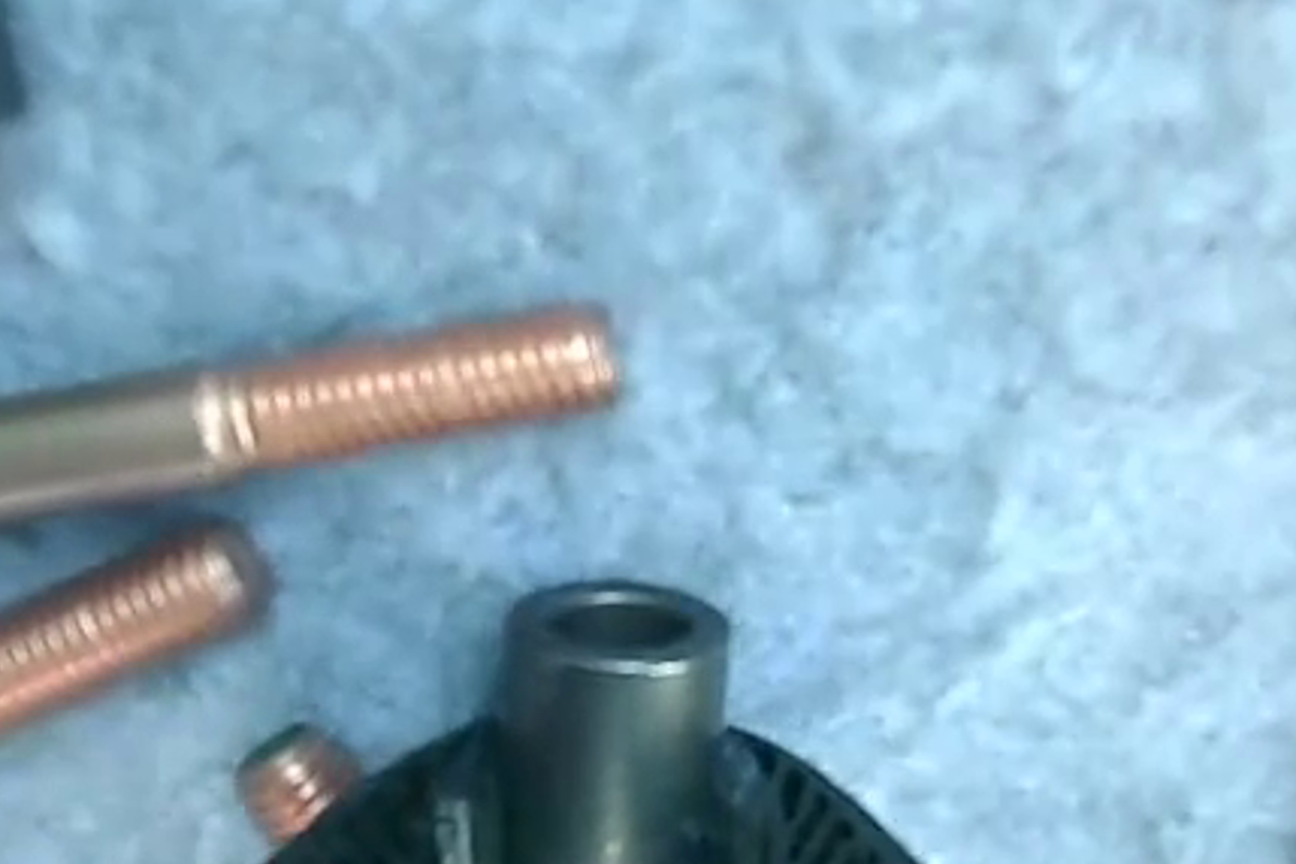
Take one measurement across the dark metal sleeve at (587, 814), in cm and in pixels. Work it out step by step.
Real span ≈ 1.7 cm
Opposite edges: (499, 809), (708, 821)
Span in pixels = √((708 − 499)² + (821 − 809)²) = 209 px
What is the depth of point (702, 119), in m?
0.098
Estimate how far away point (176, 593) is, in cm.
10.7
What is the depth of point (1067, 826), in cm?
12.1
